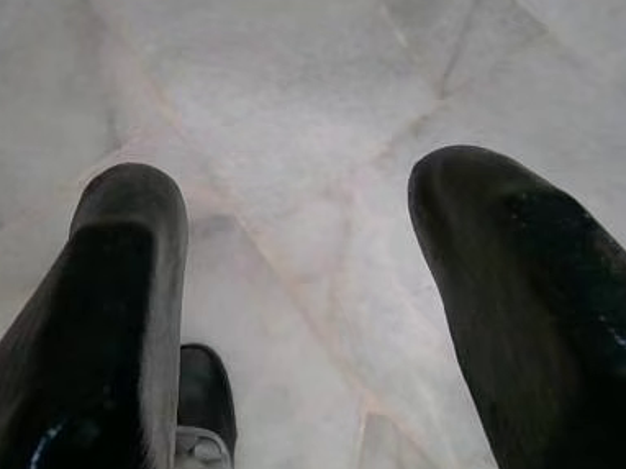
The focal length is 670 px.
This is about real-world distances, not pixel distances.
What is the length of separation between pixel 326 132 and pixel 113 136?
8.80 inches

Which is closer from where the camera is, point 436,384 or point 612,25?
point 436,384

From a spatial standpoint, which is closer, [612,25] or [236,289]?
[236,289]

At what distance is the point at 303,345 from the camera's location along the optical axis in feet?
2.189

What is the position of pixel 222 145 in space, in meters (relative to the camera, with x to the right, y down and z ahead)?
(-0.095, -0.093, 0.683)

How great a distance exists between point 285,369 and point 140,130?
28.6 cm

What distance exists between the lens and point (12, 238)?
647mm

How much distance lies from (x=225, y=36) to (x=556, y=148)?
1.221ft

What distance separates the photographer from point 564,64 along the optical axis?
2.450ft

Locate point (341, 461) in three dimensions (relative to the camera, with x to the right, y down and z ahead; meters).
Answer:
(0.026, 0.219, 0.660)

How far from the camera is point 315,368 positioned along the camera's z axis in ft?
2.186

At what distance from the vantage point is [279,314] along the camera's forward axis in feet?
2.192

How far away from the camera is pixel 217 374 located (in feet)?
2.099

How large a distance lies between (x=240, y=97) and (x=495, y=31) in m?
0.290

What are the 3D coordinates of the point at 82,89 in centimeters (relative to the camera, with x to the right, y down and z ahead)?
(-24.3, -15.3, 67.1)

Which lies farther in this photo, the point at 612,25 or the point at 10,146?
the point at 612,25

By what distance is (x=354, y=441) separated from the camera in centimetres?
66.3

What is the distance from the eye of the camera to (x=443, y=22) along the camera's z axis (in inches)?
28.75

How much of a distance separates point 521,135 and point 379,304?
23.9 cm

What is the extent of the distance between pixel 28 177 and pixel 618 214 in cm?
61.9

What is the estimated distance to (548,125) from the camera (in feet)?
2.411
